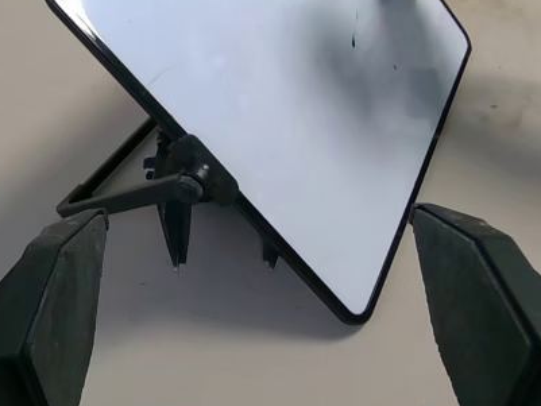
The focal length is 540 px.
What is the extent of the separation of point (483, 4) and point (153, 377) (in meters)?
0.44

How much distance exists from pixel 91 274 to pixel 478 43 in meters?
0.42

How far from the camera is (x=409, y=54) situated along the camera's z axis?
35.8 cm

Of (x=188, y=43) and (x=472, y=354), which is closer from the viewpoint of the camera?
(x=472, y=354)

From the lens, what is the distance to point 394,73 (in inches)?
13.29

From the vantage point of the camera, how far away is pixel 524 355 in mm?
80

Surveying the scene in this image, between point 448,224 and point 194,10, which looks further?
point 194,10

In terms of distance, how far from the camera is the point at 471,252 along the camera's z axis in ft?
0.31

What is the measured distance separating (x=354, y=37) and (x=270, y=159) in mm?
121

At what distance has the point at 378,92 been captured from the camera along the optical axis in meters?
0.32

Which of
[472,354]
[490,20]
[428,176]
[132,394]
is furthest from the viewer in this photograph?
[490,20]

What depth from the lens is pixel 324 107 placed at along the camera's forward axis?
10.97 inches

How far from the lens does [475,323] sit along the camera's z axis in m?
0.09

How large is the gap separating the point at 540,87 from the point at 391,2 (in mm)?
134

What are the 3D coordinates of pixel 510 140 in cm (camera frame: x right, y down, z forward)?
(15.4, -4.0, 36.0)

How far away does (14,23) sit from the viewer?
40.3 centimetres

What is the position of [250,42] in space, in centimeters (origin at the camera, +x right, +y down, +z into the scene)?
(-1.0, -7.6, 25.4)

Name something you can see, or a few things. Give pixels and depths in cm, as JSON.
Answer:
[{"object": "black stand", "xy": [180, 180], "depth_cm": 20.9}]
